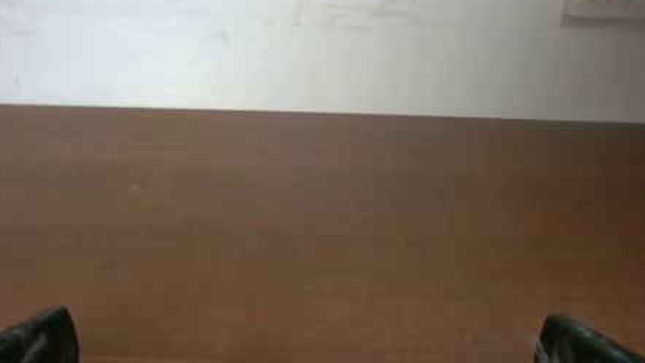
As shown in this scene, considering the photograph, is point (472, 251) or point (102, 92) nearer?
point (472, 251)

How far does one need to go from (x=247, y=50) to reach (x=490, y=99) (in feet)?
1.062

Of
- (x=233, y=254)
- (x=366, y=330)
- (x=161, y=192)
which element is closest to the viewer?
(x=366, y=330)

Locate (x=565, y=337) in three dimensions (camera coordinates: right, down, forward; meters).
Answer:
(0.045, 0.029, 0.089)

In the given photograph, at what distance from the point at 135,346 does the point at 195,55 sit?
1.273ft

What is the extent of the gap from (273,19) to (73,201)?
0.999ft

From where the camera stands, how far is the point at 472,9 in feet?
1.856

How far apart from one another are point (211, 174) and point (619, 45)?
20.86 inches

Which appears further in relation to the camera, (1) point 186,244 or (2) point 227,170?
(2) point 227,170

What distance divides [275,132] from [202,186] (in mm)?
141

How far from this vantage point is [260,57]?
58.5 cm

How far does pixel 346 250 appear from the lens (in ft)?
1.272

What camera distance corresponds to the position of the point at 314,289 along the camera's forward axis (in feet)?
1.141

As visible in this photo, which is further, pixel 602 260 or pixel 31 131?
pixel 31 131

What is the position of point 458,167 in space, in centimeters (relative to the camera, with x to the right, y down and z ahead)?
(14.8, -1.5, 51.9)

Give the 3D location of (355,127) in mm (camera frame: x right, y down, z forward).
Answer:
(41, -69, 594)

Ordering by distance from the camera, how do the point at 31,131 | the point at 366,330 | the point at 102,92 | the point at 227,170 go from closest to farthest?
the point at 366,330 → the point at 227,170 → the point at 31,131 → the point at 102,92

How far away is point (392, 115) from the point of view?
63.3 cm

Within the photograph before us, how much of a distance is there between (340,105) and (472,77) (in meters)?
0.174

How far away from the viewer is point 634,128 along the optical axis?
0.643 metres

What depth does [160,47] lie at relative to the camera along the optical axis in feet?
1.879

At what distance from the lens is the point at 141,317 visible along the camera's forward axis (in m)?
0.315

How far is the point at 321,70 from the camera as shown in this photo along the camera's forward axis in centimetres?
59.7
